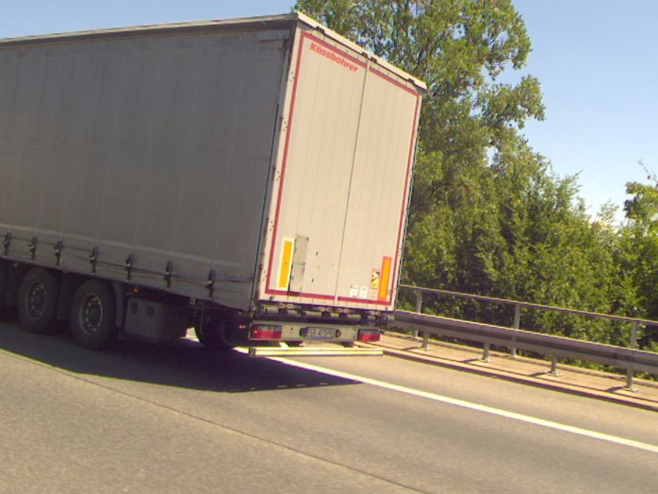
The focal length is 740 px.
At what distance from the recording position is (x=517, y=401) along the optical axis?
960cm

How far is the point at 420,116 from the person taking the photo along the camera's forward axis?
8454mm

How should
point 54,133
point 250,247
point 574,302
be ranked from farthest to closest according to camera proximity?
point 574,302 → point 54,133 → point 250,247

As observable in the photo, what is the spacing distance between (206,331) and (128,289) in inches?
77.2

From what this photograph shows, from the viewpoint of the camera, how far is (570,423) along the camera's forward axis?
852 centimetres

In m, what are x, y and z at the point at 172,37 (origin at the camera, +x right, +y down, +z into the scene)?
(-1.85, -2.44, 9.39)

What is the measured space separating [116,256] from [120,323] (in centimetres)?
80

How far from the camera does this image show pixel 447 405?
29.0ft

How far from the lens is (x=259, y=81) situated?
8311mm

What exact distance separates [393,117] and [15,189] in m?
6.00

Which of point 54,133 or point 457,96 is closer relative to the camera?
point 457,96

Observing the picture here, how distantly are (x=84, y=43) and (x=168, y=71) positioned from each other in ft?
6.28

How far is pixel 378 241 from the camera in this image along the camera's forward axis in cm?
805

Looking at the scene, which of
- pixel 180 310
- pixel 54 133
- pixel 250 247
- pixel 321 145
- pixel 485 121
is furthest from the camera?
pixel 485 121

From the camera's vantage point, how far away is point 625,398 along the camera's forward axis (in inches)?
421

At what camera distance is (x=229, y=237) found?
8325mm

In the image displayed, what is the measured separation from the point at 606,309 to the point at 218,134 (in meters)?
10.1

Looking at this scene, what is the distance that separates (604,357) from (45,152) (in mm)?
8787

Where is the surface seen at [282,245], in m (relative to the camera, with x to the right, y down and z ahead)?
(-0.46, -0.01, 7.82)

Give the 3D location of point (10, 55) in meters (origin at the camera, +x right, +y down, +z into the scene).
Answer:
(-4.65, -2.71, 11.81)

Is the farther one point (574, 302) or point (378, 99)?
point (574, 302)

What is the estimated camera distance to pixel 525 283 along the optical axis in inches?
610

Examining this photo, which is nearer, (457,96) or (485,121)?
(457,96)
